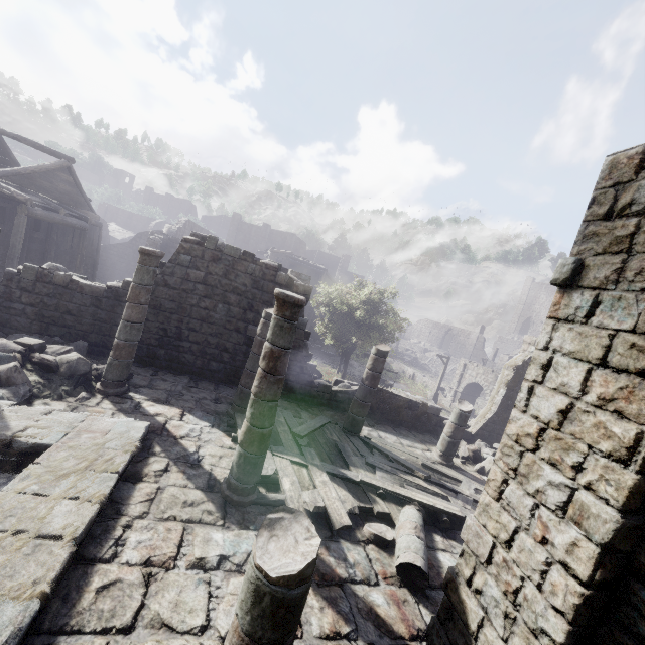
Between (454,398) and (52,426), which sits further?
(454,398)

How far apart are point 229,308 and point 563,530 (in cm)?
1043

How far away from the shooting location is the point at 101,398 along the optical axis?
8.16 m

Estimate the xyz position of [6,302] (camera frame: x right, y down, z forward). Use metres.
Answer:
(-9.74, -0.61, 9.95)

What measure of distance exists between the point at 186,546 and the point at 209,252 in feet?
28.6

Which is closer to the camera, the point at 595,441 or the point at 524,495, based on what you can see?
the point at 595,441

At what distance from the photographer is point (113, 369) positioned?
8.40 meters

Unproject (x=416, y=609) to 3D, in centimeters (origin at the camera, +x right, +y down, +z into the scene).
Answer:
(146, 445, 500)

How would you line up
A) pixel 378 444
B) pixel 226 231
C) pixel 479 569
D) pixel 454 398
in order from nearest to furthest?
pixel 479 569
pixel 378 444
pixel 454 398
pixel 226 231

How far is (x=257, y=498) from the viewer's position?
612 centimetres

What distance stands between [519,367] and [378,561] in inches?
468

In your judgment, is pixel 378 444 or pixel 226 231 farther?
pixel 226 231

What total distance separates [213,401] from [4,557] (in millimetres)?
6424

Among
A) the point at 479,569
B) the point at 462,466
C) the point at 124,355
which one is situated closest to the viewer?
the point at 479,569

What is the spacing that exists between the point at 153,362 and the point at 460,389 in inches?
1096

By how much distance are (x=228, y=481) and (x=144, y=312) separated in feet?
16.6

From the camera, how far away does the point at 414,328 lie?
61562 mm

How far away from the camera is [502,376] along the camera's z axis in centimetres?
1476

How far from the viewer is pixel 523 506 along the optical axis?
3.35 meters

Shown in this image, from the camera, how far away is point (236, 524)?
5.47 metres

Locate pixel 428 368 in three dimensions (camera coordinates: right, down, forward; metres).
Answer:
(15.92, 6.86, 48.28)

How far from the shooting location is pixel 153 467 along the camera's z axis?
6.18 metres

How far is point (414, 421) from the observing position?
13.8 meters
